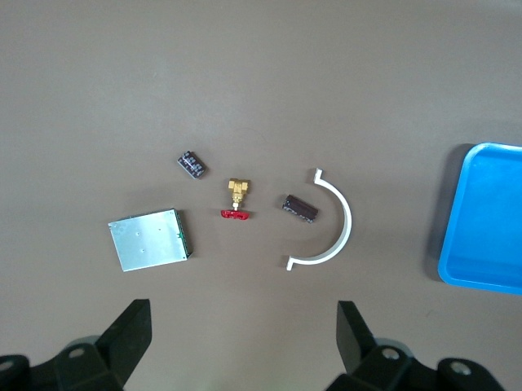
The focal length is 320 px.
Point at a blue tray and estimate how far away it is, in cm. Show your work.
Position in the image: (481, 256)
Endpoints: (479, 144), (479, 287)
Size in pixels = 287 - 144 = 143 px
True size ≈ 26.1 cm
Depth = focal length × true size / size in pixels = 320 × 26.1 / 143 = 58.4 cm
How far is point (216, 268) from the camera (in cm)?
62.9
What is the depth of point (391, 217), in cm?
59.5
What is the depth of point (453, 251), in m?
0.598
